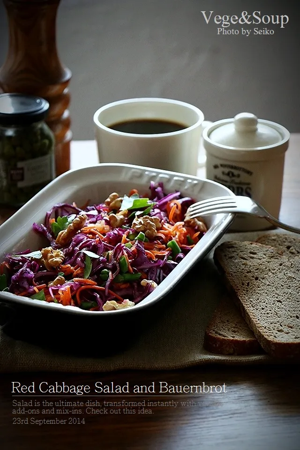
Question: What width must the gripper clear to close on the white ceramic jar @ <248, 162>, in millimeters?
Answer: about 81 mm

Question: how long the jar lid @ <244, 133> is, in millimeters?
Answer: about 68 mm

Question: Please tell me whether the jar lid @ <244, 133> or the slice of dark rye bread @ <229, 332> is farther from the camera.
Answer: the jar lid

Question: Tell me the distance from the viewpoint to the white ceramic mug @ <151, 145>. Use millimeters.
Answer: about 911 mm

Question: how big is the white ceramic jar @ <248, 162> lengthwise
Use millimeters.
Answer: about 114 mm

